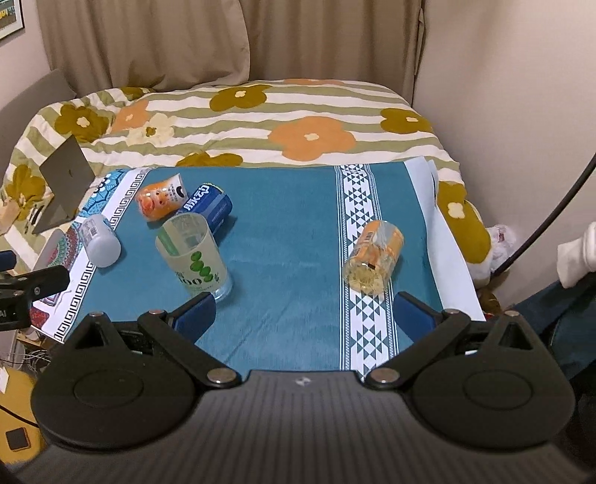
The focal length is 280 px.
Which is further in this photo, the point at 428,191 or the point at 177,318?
the point at 428,191

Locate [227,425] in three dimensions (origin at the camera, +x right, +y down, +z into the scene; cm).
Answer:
(-1.4, 3.6, 4.1)

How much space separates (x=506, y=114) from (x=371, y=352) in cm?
82.6

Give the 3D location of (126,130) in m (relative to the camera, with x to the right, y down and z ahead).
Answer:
(-0.808, -0.467, 1.029)

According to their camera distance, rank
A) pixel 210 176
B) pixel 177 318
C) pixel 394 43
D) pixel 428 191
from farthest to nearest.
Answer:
1. pixel 394 43
2. pixel 210 176
3. pixel 428 191
4. pixel 177 318

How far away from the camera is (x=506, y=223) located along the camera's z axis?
700mm

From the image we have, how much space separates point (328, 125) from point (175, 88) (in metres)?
1.046

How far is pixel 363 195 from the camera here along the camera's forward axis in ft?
1.522

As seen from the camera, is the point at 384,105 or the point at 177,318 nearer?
the point at 177,318

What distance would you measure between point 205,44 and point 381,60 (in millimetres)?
944

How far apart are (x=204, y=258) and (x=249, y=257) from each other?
0.106 meters

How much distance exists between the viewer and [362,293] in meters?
0.346

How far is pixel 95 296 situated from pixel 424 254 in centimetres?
50.4

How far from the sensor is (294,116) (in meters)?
0.989

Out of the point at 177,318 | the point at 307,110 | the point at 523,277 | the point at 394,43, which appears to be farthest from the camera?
the point at 394,43

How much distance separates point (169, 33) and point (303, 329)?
1553mm

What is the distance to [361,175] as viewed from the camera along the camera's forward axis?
498 mm

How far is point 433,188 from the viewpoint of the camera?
41.2 cm

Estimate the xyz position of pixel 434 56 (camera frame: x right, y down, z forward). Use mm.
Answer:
(613, -812, 987)

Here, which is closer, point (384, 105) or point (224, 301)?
point (224, 301)

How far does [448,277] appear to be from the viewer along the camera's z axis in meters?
0.301

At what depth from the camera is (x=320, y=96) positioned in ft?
3.579

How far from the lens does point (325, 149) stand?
2.819 ft
